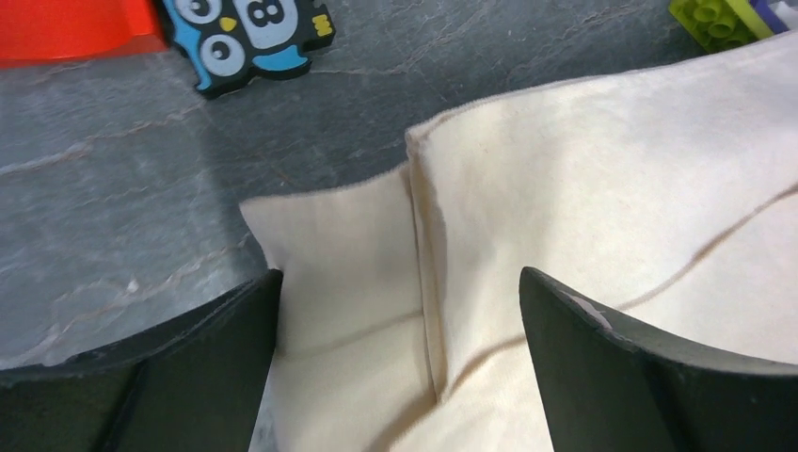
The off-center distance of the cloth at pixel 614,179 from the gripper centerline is 4in to the right.
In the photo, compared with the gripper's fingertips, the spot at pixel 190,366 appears lower.
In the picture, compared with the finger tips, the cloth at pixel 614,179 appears higher.
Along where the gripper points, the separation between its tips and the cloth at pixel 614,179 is 2in.
